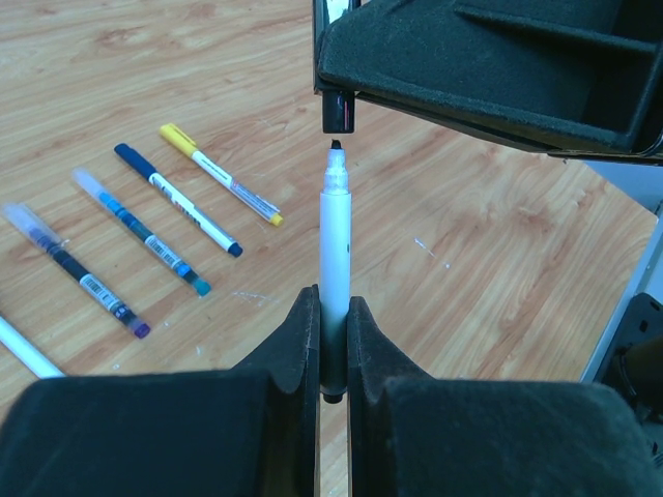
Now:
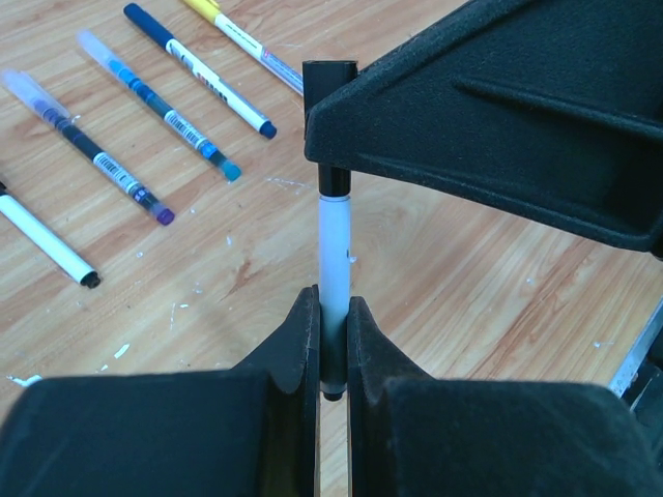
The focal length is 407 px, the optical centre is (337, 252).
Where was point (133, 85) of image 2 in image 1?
[118, 214]
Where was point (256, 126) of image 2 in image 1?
[225, 246]
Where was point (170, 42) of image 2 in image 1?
[153, 176]
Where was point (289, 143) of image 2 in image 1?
[253, 260]
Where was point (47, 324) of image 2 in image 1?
hidden
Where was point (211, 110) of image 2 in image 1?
[186, 232]
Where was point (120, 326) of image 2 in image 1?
hidden
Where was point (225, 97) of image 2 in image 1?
[198, 222]
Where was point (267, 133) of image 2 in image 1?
[234, 252]
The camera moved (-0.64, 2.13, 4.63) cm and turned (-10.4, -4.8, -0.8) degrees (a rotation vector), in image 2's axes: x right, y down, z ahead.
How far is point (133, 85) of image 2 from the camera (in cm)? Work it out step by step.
Same point in image 1: (118, 214)
Lens distortion: small
Without the rotation = (118, 214) rotated by (10.4, 4.8, 0.8) degrees = (155, 138)
Parallax in y = 138 - 85 = 53 px
Pixels from centre = 138 - 252 = -114 px
Depth = (focal length × move down - pixels from centre × move ahead) / parallax = (407 × 2.13 - (-114) × 4.63) / 53 = (866.91 - (-527.82)) / 53 = 1394.73 / 53 = 26.3 cm
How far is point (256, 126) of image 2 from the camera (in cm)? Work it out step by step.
Same point in image 1: (225, 246)
Lens distortion: small
Without the rotation = (225, 246) rotated by (10.4, 4.8, 0.8) degrees = (260, 171)
Parallax in y = 171 - 126 = 45 px
Pixels from centre = 171 - 252 = -81 px
Depth = (focal length × move down - pixels from centre × move ahead) / parallax = (407 × 2.13 - (-81) × 4.63) / 45 = (866.91 - (-375.03)) / 45 = 1241.94 / 45 = 27.6 cm
